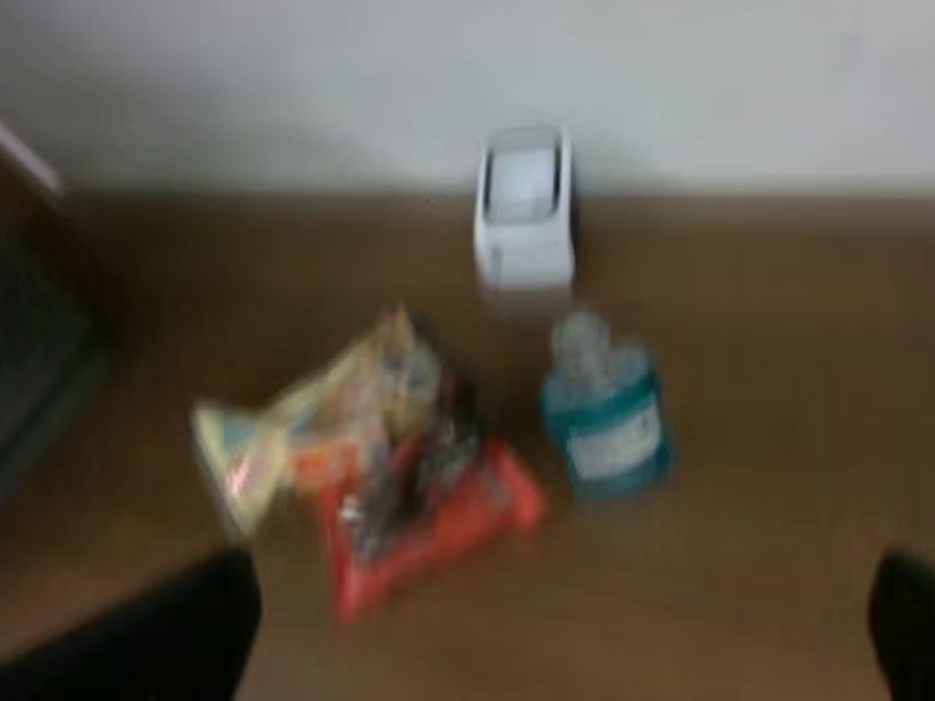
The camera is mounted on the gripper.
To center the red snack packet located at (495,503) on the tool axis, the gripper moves 0.049 meters left and 0.219 meters down.
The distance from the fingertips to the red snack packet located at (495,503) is 0.371 meters.
